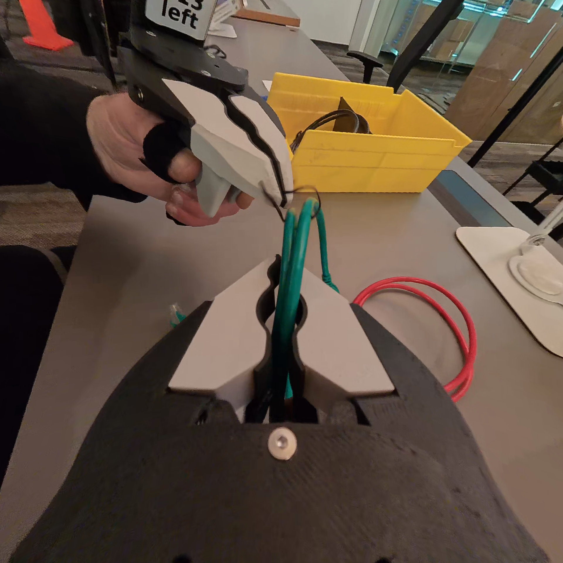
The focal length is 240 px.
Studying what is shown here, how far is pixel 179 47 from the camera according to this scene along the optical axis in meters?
0.154

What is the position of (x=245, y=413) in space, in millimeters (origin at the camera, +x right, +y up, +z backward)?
(-30, -111, -199)

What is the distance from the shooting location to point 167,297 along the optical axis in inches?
10.01

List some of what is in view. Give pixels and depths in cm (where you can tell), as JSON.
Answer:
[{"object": "bundled green ethernet cord", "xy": [292, 304]}, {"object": "thin black tie", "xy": [319, 206]}, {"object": "grey table", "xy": [152, 274], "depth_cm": 26.7}]

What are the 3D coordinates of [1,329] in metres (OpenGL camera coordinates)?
(-0.248, -0.043, -0.210)

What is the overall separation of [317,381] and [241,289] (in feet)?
0.166

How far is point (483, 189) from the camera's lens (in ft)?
1.668

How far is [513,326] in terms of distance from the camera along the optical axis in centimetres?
30.5

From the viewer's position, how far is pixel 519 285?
0.346 metres

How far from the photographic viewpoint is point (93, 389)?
0.197m

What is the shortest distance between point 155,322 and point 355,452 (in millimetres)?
236

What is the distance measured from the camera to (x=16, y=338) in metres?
0.212

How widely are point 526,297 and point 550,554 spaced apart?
0.278 meters

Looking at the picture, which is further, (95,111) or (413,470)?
(95,111)

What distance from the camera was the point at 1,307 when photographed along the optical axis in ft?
0.728

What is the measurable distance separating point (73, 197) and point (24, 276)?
4.697 feet

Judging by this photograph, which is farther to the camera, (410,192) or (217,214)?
(410,192)
